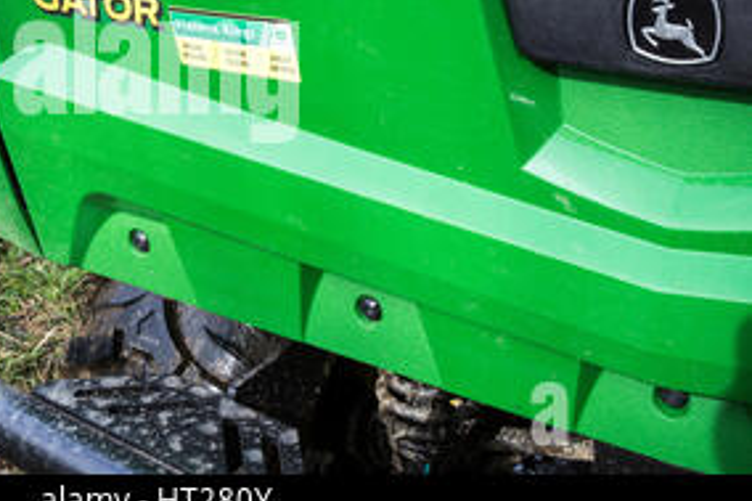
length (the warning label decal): 0.13 metres
